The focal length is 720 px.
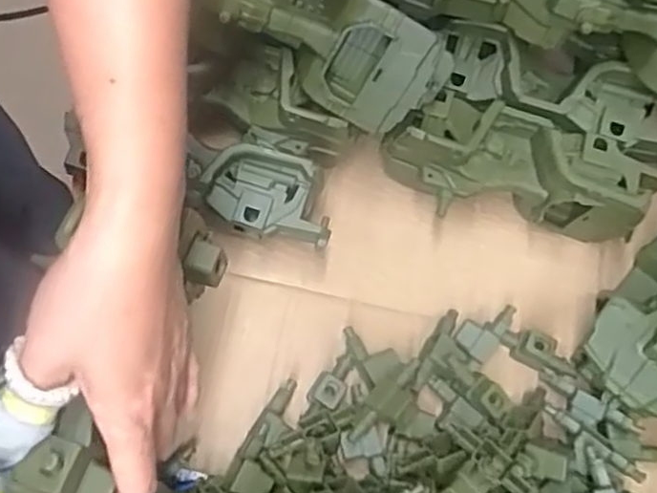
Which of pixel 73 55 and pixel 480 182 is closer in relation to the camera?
pixel 73 55

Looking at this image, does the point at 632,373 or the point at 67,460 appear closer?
the point at 67,460

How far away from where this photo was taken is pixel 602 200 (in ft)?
1.567

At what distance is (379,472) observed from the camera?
475mm

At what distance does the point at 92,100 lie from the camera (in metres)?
0.250

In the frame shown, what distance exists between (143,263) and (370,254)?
11.28 inches

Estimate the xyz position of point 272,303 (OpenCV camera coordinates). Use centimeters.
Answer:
(-4.1, 4.0, 51.5)

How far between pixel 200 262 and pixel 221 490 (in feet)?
0.536

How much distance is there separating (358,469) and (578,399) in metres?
0.152

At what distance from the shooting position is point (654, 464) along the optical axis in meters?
0.508

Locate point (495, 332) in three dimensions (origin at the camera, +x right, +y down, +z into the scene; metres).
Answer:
(0.111, 0.058, 0.503)

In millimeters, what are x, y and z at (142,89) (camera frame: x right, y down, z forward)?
(-66, -56, 248)

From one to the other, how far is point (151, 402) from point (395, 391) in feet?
0.723

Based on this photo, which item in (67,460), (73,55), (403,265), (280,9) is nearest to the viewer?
(73,55)

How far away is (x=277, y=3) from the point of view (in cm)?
42.7

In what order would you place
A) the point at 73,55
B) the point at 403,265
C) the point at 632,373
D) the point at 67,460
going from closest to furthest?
the point at 73,55, the point at 67,460, the point at 632,373, the point at 403,265

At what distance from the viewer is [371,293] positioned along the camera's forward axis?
521mm

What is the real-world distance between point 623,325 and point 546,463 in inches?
3.95

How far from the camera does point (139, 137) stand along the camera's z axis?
0.250m

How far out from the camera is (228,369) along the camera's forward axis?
1.651 feet

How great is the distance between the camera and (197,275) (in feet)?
1.150

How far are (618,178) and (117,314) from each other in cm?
36.4

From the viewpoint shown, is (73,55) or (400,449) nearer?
(73,55)
